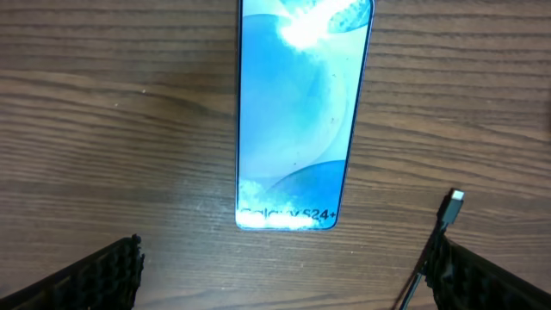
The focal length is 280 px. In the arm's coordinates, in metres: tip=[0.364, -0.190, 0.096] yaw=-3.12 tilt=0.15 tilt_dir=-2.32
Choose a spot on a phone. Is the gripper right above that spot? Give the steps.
Phone: at (303, 38)
Spot straight below the gripper: (260, 156)
Gap right in the image: about 0.025 m
Gap up in the image: about 0.072 m
Image right, in the arm's axes = (cos(yaw), sin(yaw)) = (cos(-3.12), sin(-3.12)) = (-1.000, -0.022)
Image up, in the arm's axes = (-sin(yaw), cos(yaw)) = (0.022, -1.000)
Move = gap right * image right + gap up * image up = 0.025 * (-1.000, -0.022) + 0.072 * (0.022, -1.000) = (-0.023, -0.073) m
Goal = tip + move = (0.364, -0.190) + (-0.023, -0.073) = (0.341, -0.263) m
Length of the move = sqrt((-0.023)^2 + (-0.073)^2) = 0.077 m
Lined up (within 0.02 m)? 0.077 >= 0.02, so no
